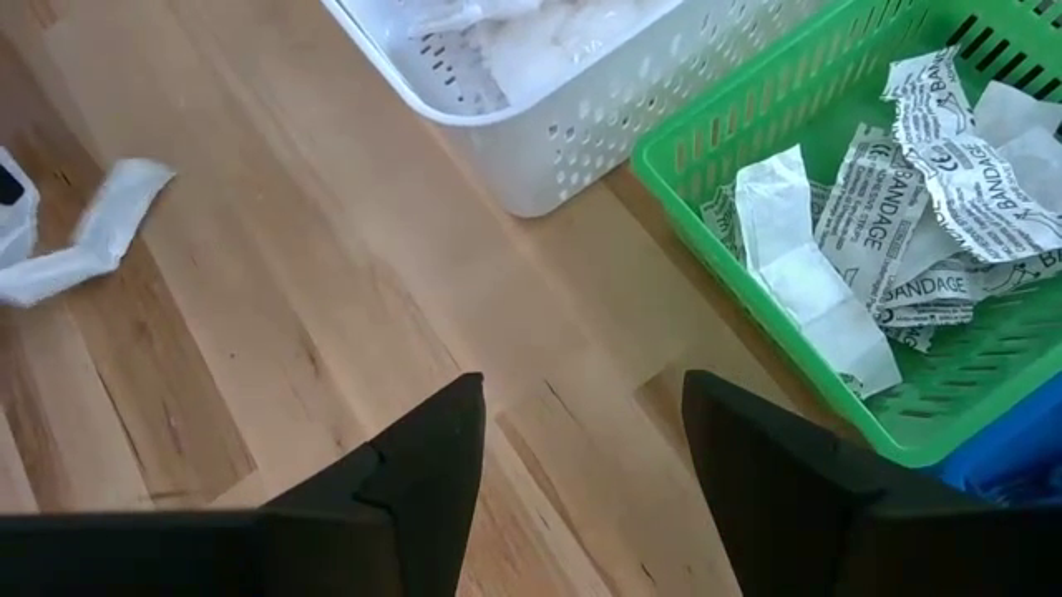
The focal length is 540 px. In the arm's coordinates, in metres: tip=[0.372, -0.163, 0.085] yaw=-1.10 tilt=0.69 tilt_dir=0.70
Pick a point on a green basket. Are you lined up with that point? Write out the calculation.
Green basket: pixel (920, 412)
Spot straight below the gripper: (619, 425)
Gap right in the picture: about 0.082 m
Gap up in the picture: about -0.001 m
Picture right, in the arm's axes = (cos(yaw), sin(yaw)) = (cos(-1.10), sin(-1.10)) = (0.454, -0.891)
Picture up, in the arm's axes = (-sin(yaw), cos(yaw)) = (0.891, 0.454)
Move = gap right * picture right + gap up * picture up = 0.082 * (0.454, -0.891) + (-0.001) * (0.891, 0.454) = (0.036, -0.074) m
Target = tip + move = (0.372, -0.163) + (0.036, -0.074) = (0.408, -0.237) m
Distance to move = sqrt(0.036^2 + (-0.074)^2) = 0.082 m
Lined up (within 0.02 m)? 0.082 >= 0.02, so no
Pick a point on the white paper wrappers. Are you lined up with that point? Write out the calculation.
White paper wrappers: pixel (930, 199)
Spot straight below the gripper: (619, 425)
Gap right in the picture: about 0.100 m
Gap up in the picture: about 0.065 m
Picture right, in the arm's axes = (cos(yaw), sin(yaw)) = (cos(-1.10), sin(-1.10)) = (0.454, -0.891)
Picture up, in the arm's axes = (-sin(yaw), cos(yaw)) = (0.891, 0.454)
Move = gap right * picture right + gap up * picture up = 0.100 * (0.454, -0.891) + 0.065 * (0.891, 0.454) = (0.103, -0.060) m
Target = tip + move = (0.372, -0.163) + (0.103, -0.060) = (0.475, -0.223) m
Distance to move = sqrt(0.103^2 + (-0.060)^2) = 0.119 m
Lined up (within 0.02 m)? 0.119 >= 0.02, so no
